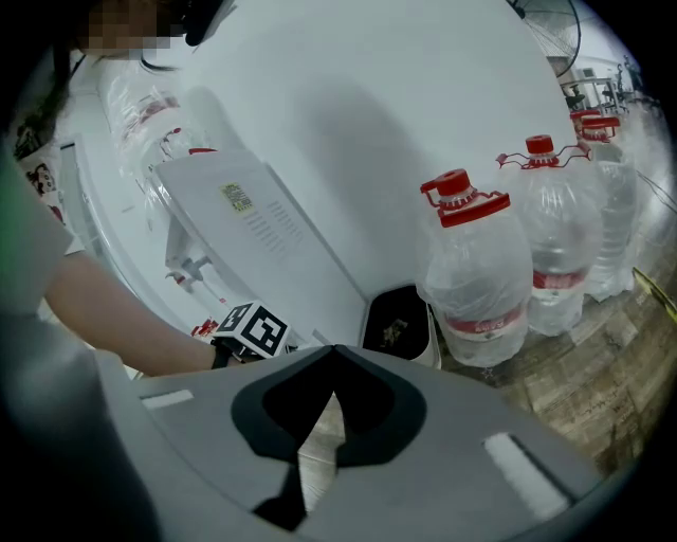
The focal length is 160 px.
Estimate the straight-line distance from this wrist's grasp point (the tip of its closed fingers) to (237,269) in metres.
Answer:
0.212

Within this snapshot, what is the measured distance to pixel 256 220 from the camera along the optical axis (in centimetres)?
30.6

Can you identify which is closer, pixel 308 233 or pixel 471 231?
pixel 471 231

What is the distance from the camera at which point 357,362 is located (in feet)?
0.267

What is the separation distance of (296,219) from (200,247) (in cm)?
25.4

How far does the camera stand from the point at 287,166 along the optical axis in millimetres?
390

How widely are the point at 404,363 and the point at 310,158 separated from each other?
46.4cm

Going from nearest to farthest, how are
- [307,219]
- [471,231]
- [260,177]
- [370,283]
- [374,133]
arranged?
[471,231], [374,133], [260,177], [307,219], [370,283]

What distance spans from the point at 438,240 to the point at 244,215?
0.367m

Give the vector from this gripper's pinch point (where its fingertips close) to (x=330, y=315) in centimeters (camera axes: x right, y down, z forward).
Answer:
(-0.9, 6.9, 28.6)

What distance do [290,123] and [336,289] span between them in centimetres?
47.6

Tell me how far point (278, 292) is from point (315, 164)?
13.27 inches

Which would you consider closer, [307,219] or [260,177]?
[260,177]

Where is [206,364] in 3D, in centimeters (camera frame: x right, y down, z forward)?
(-16.7, 12.4, 15.2)

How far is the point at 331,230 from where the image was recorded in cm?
47.4

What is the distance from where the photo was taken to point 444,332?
0.411m

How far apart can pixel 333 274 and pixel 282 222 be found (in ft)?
0.674

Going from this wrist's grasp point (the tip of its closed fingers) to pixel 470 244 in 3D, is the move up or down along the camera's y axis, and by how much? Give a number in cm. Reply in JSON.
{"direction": "up", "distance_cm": 9.1}

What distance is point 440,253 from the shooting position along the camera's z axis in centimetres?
24.2

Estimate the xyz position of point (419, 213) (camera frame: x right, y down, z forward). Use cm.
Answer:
(22.4, -14.8, 39.4)

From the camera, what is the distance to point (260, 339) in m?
0.181

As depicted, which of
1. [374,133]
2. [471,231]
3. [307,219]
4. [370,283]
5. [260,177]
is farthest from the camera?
[370,283]

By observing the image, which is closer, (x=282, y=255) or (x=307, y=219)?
(x=282, y=255)

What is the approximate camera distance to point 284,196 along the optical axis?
15.96 inches

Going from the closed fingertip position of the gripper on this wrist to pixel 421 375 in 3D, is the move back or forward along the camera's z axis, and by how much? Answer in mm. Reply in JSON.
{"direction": "back", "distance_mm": 43}

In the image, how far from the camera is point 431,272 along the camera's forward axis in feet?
0.830

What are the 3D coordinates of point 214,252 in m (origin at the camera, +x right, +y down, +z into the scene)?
(-0.195, -0.024, 0.216)
